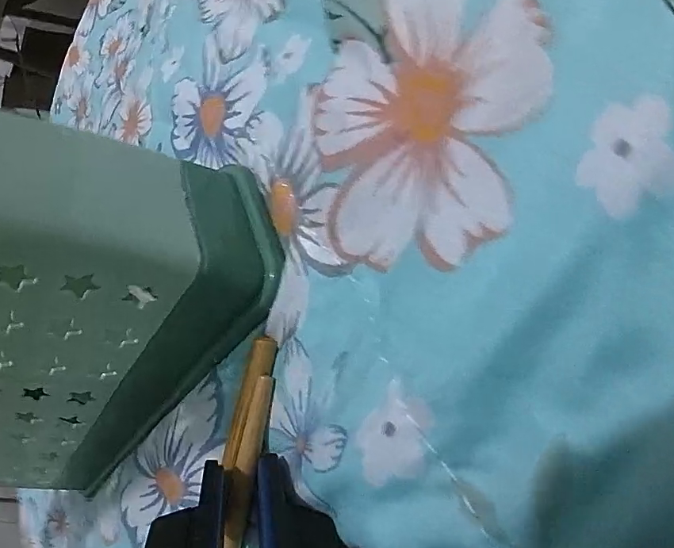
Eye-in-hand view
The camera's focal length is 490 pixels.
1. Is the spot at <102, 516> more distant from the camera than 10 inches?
No.
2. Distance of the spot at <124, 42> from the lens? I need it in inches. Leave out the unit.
11.8
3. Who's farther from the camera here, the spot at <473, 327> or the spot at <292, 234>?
spot at <292, 234>
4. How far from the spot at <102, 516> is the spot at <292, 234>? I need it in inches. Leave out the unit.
5.8
